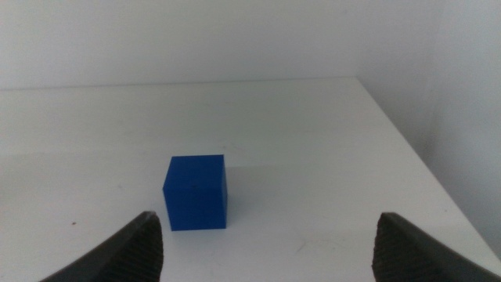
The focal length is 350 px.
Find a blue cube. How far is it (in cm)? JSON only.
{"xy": [196, 193], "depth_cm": 29.8}
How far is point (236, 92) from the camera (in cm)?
59.2
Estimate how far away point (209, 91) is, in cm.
59.8
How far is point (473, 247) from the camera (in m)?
0.295
